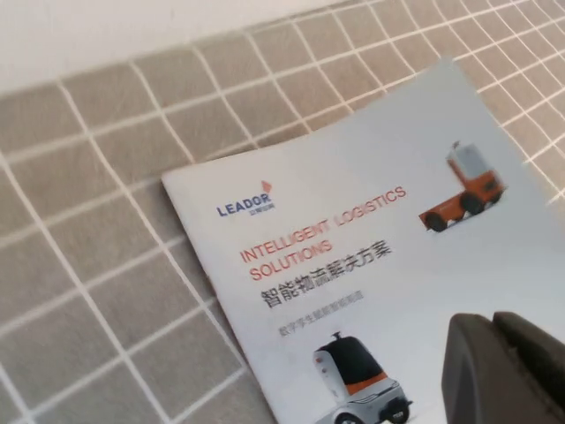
[request] Locate a book and estimate the distance from the camera (mm).
[reply] [353, 221], 422 mm
[request] Where in the image can you see the LEADOR logo?
[reply] [244, 205]
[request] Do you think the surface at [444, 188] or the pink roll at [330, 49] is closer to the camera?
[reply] No pink roll visible.
[request] Guess how far the surface at [275, 393] is from the lens. Roughly is fine.
[reply] ~318 mm.
